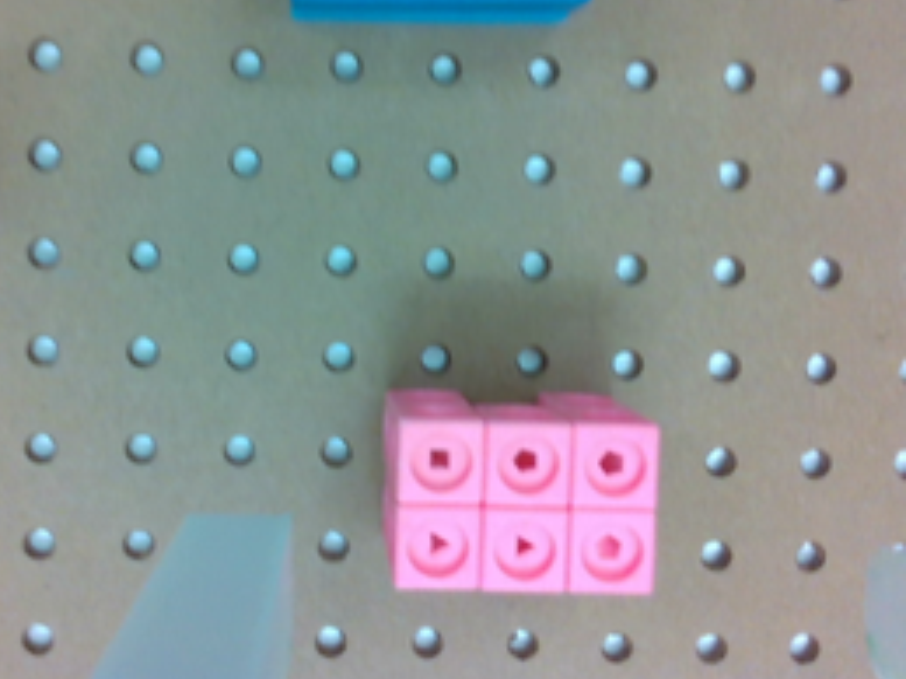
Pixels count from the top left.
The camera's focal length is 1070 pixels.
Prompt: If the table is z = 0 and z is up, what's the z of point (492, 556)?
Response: 41 mm

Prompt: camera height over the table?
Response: 278 mm

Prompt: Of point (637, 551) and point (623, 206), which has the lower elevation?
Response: point (623, 206)

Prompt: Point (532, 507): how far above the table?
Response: 42 mm

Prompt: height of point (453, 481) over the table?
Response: 40 mm

